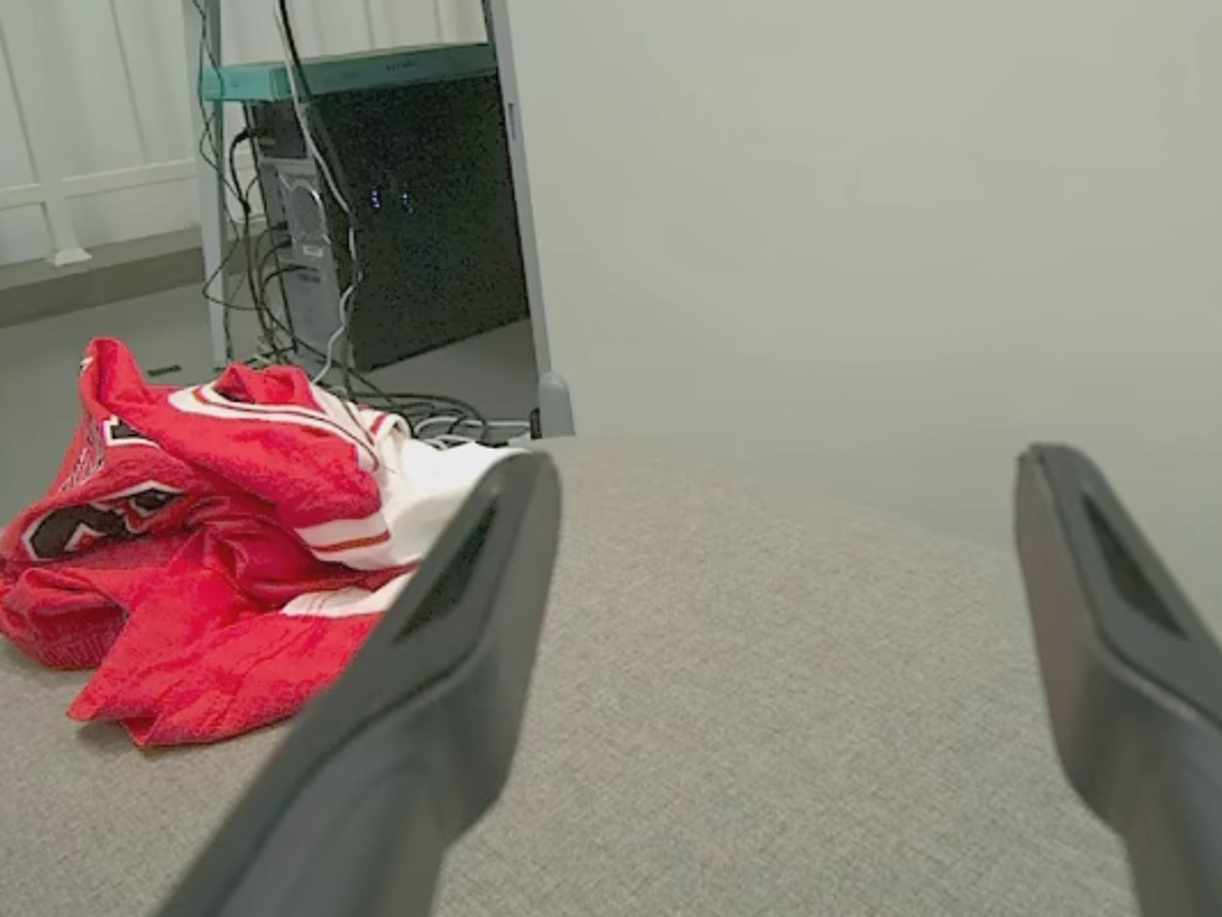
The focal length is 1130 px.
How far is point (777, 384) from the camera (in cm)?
93.5
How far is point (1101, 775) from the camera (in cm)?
8.4
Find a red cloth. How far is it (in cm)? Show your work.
Pixel: (155, 564)
Edge pixels: (115, 718), (290, 371)
Size in pixels = sqrt((290 - 115)**2 + (718 - 371)**2) = 389 px
True size ~ 15.4 cm
Depth = focal length * true size / size in pixels = 1130 * 15.4 / 389 = 44.7 cm
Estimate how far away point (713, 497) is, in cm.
57.2
